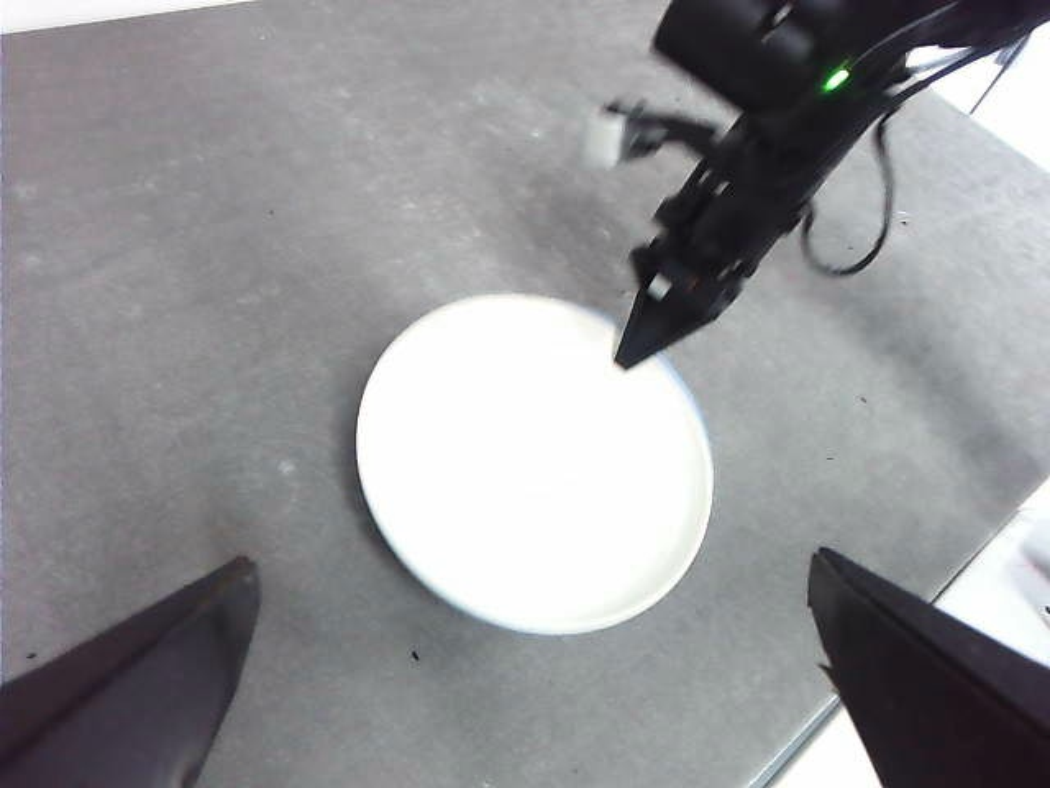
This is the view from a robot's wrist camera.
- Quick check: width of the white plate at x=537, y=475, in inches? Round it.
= 8
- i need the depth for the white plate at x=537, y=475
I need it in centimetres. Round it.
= 45
